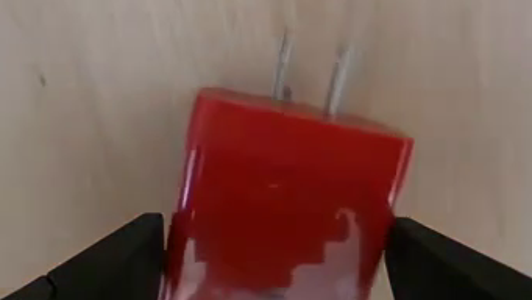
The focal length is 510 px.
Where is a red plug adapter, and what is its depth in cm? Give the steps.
Location: (295, 167)
Endpoints: (182, 184), (389, 225)
Size in the image = √((389 - 182)² + (225 - 184)²) = 211 px
True size ≈ 4.2 cm
Distance from the camera = focal length · true size / size in the image = 510 · 4.2 / 211 = 10.2 cm
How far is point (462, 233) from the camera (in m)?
0.13
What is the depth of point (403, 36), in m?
0.12
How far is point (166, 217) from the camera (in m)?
0.13
